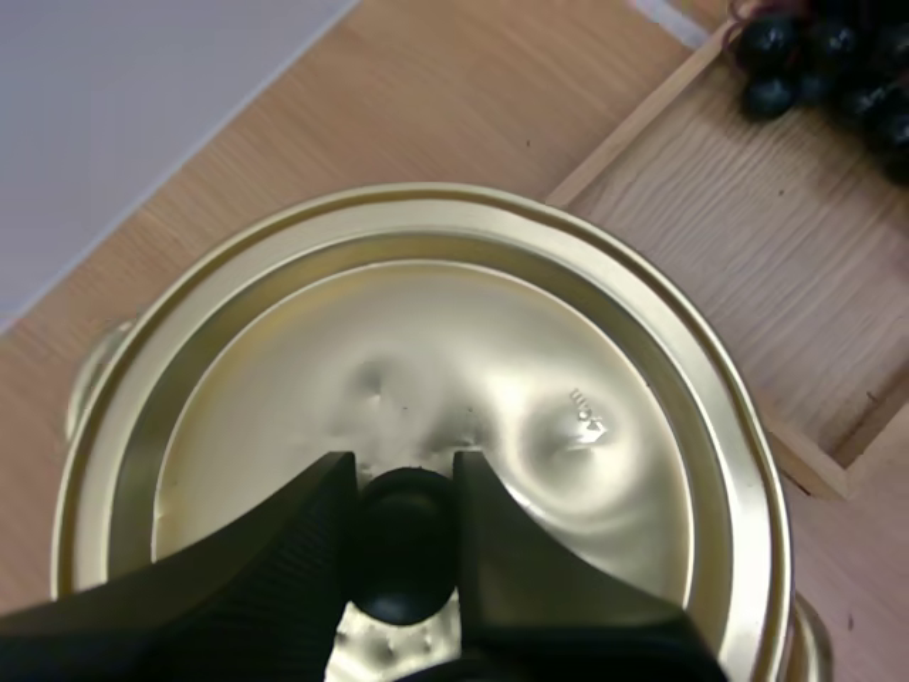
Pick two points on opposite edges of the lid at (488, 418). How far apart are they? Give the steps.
True size ≈ 17.4 cm
Endpoints: (105, 370), (767, 453)
Size in pixels = √((767 − 105)² + (453 − 370)²) = 667 px
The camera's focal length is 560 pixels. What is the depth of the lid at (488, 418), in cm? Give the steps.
Depth = focal length × true size ÷ size in pixels = 560 × 17.4 ÷ 667 = 14.6 cm
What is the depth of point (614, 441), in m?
0.144
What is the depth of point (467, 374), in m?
0.147
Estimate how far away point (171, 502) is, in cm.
14.6
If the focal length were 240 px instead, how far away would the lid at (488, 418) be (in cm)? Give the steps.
Depth = focal length × true size ÷ size in pixels = 240 × 17.4 ÷ 667 = 6.3 cm
